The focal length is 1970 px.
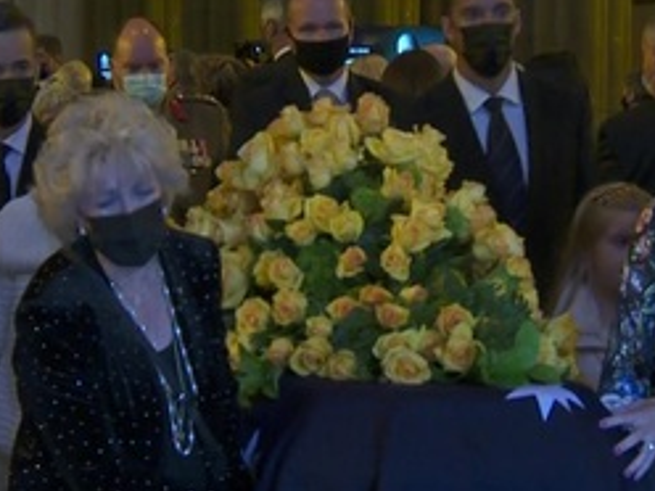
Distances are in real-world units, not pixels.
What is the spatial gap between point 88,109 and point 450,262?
734mm

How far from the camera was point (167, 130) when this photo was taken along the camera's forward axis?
365cm

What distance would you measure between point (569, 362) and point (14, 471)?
1.05m

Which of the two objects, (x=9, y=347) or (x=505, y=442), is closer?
(x=505, y=442)

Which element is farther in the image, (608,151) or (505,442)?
(608,151)

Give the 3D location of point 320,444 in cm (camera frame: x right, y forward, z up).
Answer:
(-1, 348, -35)

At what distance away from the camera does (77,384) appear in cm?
350

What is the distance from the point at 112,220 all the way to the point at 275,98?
8.33 feet

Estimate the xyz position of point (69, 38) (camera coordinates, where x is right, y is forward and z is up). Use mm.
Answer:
(-4075, 31282, 3281)

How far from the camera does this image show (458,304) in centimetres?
359

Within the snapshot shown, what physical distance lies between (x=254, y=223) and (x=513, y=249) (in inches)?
19.9

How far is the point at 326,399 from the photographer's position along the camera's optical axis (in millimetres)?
3499

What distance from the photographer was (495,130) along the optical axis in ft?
18.9

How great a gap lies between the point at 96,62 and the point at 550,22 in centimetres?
1360

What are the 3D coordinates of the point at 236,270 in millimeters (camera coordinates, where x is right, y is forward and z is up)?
(-178, 3859, -49)

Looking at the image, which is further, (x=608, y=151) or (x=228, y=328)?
(x=608, y=151)

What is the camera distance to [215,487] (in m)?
3.57

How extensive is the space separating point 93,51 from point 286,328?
28143 mm

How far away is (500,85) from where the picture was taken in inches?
227

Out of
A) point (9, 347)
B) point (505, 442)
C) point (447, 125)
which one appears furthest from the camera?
point (447, 125)

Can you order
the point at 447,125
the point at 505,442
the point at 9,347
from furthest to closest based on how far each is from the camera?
1. the point at 447,125
2. the point at 9,347
3. the point at 505,442

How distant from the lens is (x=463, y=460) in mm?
3399

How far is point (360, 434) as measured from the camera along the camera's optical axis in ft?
11.3
